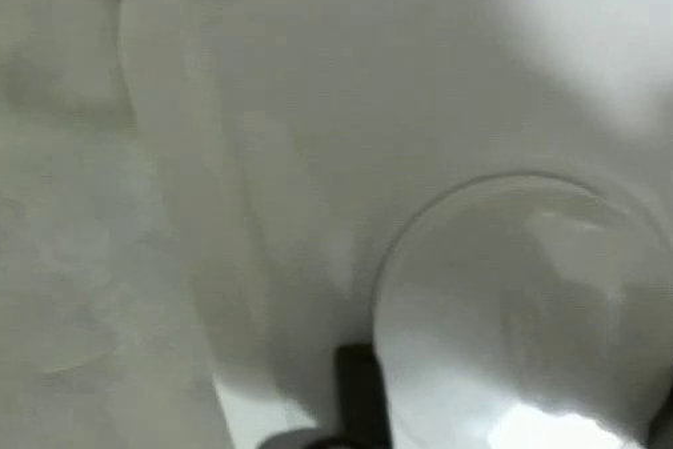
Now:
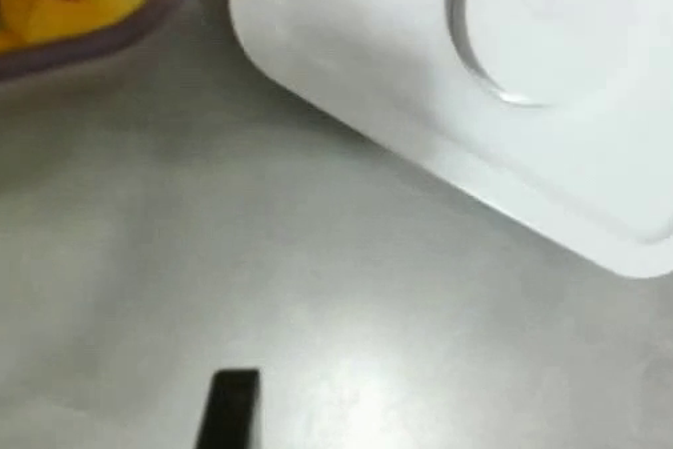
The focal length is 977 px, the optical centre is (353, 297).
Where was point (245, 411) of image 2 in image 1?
on the gripper
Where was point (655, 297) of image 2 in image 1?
out of view
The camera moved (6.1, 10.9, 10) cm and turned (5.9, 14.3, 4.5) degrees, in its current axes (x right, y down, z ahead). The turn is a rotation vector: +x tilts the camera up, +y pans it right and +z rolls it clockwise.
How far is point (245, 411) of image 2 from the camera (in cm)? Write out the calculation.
Same point in image 1: it moves with the camera, so can't triangulate
Estimated depth ≈ 13.7 cm
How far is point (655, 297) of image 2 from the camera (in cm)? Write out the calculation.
Same point in image 1: out of view, so can't triangulate
Estimated depth ≈ 32.8 cm
